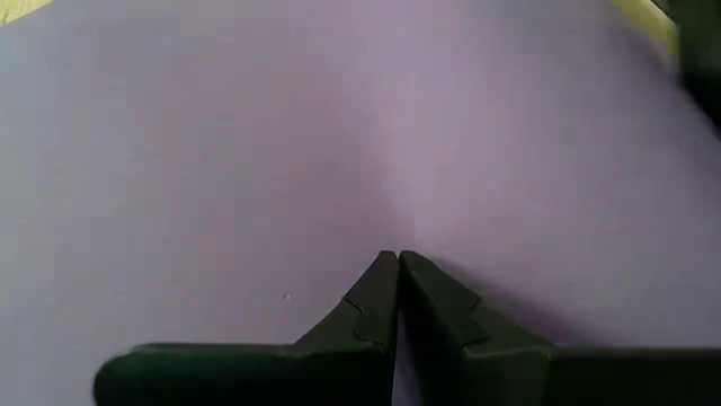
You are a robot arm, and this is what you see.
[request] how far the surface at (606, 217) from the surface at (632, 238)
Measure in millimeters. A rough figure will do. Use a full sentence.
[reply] Taking depth into account, the surface at (606, 217) and the surface at (632, 238) are 9 mm apart.
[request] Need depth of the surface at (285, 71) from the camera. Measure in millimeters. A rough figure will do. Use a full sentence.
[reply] The surface at (285, 71) sits 138 mm from the camera.
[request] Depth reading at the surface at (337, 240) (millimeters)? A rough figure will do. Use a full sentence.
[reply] The surface at (337, 240) appears at a camera distance of 112 mm.
